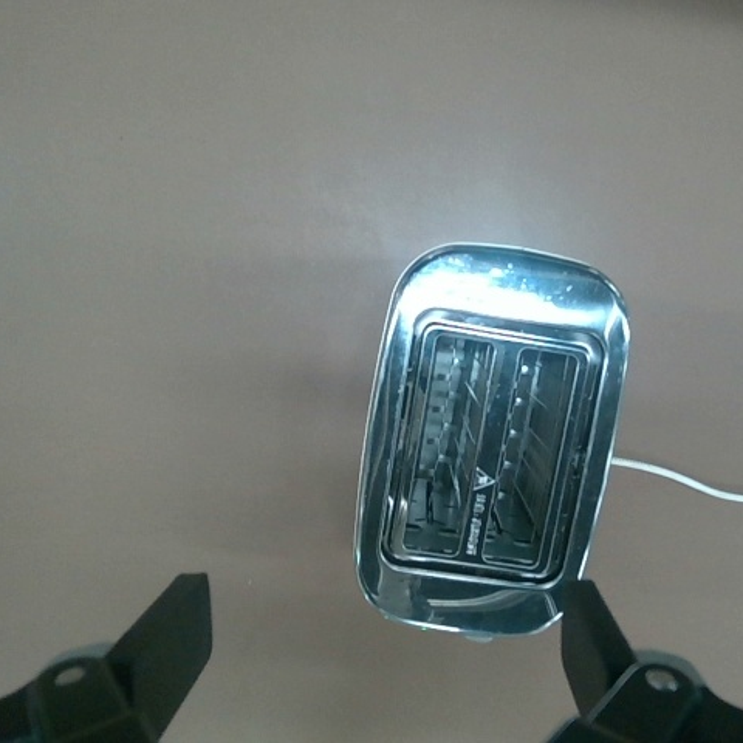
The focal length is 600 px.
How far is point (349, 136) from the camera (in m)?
0.52
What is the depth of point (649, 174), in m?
0.53
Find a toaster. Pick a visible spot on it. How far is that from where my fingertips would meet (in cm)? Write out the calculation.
Where the fingertips would meet: at (391, 592), depth ≈ 16.4 cm
Toaster: at (491, 465), depth ≈ 37.5 cm
Ahead = object depth - fingertip depth = 37.5 - 16.4 = 21.1 cm
Right of the fingertips ≈ 4.9 cm
Down from the fingertips ≈ -0.3 cm
Distance = √(ahead² + right² + down²) = √(21.1² + 4.9² + (-0.3)²) = 21.7 cm
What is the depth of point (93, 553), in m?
0.56
